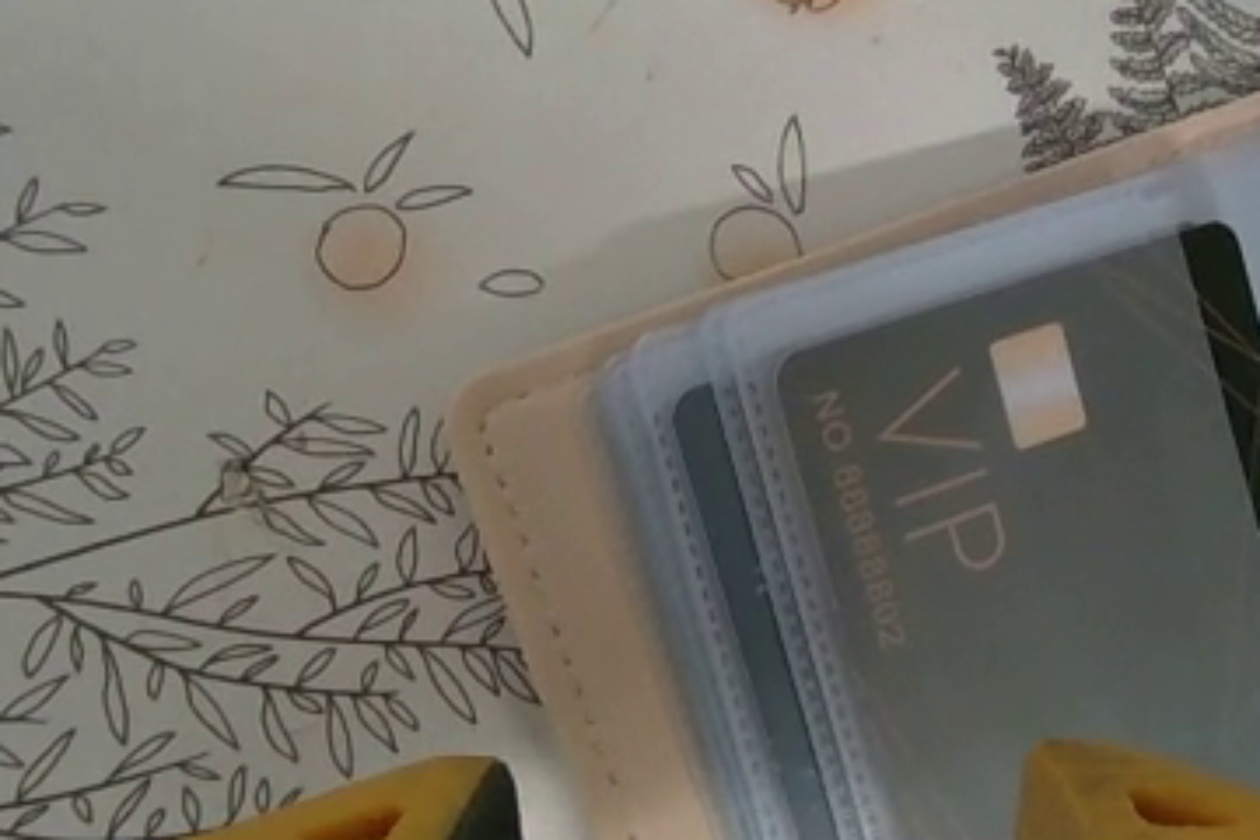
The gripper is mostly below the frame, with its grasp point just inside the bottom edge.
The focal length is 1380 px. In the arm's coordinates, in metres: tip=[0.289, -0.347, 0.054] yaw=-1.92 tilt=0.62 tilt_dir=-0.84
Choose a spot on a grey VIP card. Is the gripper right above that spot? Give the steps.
Grey VIP card: at (1020, 488)
Where the gripper would land: (641, 719)
Offset right in the image ≈ 0.036 m
Offset up in the image ≈ 0.021 m
Image right, in the arm's axes = (cos(yaw), sin(yaw)) = (cos(-1.92), sin(-1.92)) = (-0.342, -0.940)
Image up, in the arm's axes = (-sin(yaw), cos(yaw)) = (0.940, -0.342)
Move = offset right × image right + offset up × image up = 0.036 × (-0.342, -0.940) + 0.021 × (0.940, -0.342) = (0.007, -0.041) m
New position = tip + move = (0.289, -0.347) + (0.007, -0.041) = (0.296, -0.388) m
Distance to move = √(0.007² + (-0.041)²) = 0.042 m
Lined up (within 0.02 m)? 0.042 ≥ 0.02, so no
